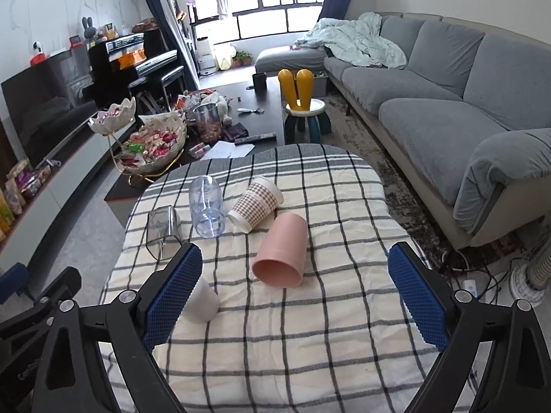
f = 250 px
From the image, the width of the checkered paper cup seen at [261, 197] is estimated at 60 mm.
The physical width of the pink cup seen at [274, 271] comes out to 67 mm.
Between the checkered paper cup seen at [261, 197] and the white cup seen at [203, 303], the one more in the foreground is the white cup.
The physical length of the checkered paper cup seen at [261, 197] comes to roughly 103 mm.
